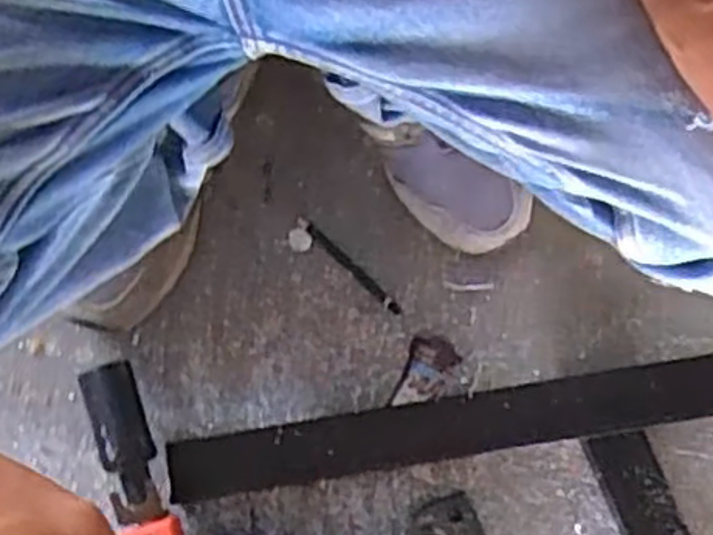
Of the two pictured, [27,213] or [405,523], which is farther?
[405,523]

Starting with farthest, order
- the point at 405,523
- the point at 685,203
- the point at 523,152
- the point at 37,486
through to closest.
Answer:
1. the point at 405,523
2. the point at 523,152
3. the point at 685,203
4. the point at 37,486

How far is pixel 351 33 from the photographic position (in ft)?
1.652

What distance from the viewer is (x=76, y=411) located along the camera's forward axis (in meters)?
0.712

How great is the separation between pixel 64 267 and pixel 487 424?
0.327 m

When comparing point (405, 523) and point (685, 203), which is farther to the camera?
point (405, 523)

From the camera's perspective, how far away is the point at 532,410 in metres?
0.691

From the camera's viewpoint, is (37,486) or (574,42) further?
(574,42)

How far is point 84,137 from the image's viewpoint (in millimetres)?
464

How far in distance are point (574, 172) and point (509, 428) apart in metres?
0.276

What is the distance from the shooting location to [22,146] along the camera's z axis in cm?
43.2

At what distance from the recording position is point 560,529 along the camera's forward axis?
0.704m

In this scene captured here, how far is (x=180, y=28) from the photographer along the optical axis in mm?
512

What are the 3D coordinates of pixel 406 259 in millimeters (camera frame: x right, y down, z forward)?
(39, -6, 737)

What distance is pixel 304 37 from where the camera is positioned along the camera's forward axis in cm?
51.4

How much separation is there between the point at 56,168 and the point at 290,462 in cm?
31.5

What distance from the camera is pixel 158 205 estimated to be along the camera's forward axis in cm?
60.8

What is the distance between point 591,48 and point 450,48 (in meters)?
0.072

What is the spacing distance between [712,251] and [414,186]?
29.7cm

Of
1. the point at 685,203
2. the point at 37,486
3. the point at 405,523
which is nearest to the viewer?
the point at 37,486

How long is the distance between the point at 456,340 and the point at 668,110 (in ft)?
1.081

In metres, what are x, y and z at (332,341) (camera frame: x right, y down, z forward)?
(-0.018, 0.057, 0.725)

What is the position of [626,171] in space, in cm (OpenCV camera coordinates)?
(12.6, -4.5, 44.1)
